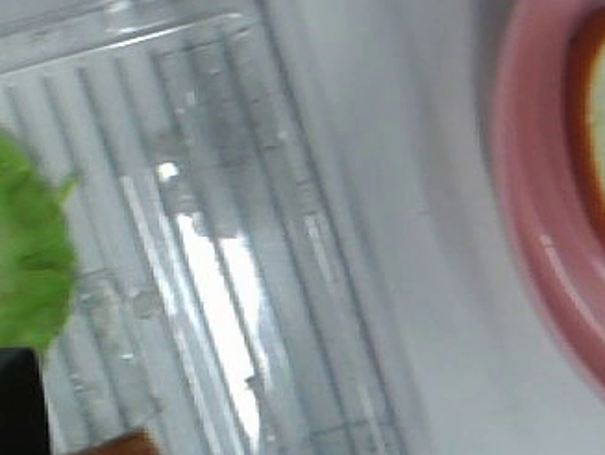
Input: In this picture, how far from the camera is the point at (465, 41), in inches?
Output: It's 11.0 inches away.
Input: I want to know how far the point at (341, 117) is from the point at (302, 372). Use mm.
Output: Around 82 millimeters.
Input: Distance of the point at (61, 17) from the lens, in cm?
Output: Around 27.7 centimeters.
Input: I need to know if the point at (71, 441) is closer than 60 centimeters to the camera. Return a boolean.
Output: True
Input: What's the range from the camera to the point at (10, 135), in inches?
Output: Estimated at 11.1 inches.
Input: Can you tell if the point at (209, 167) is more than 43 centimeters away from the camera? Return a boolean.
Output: False
